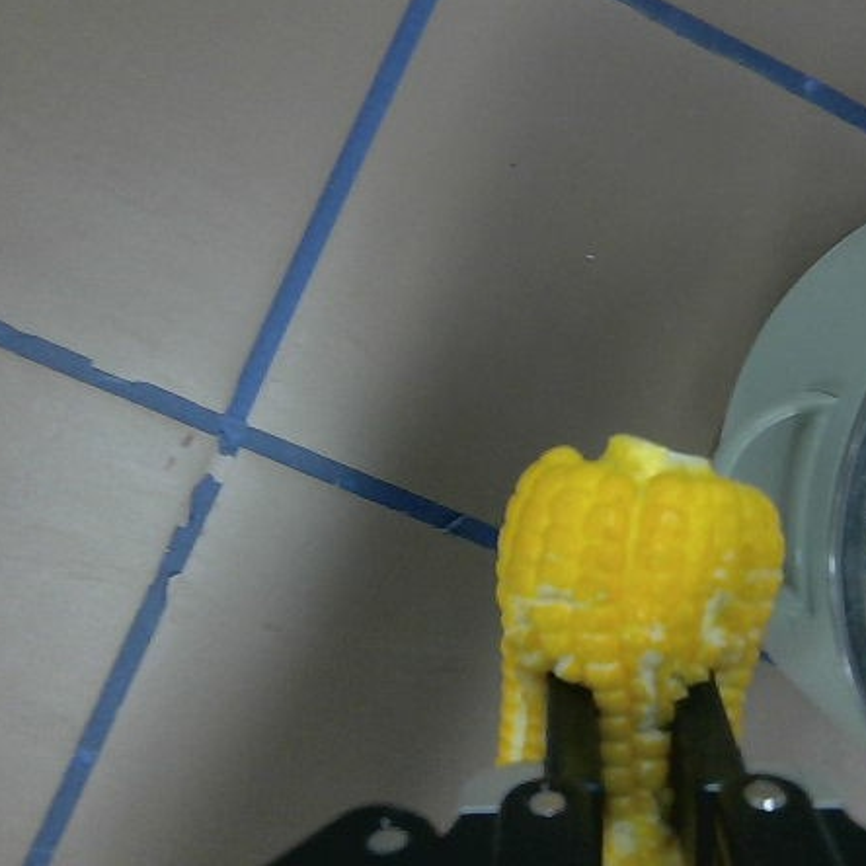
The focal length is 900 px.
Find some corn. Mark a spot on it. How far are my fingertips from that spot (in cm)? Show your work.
Where the fingertips would meet: at (627, 725), depth ~ 16.0 cm
Corn: at (640, 558), depth ~ 14.6 cm
Forward = object depth - fingertip depth = 14.6 - 16.0 = -1.4 cm
Right of the fingertips ~ 0.1 cm
Down from the fingertips ~ -3.2 cm
Straight-line distance = sqrt(forward**2 + right**2 + down**2) = sqrt((-1.4)**2 + 0.1**2 + (-3.2)**2) = 3.5 cm
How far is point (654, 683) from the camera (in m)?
0.144
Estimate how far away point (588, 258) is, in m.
0.393
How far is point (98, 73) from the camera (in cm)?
36.2
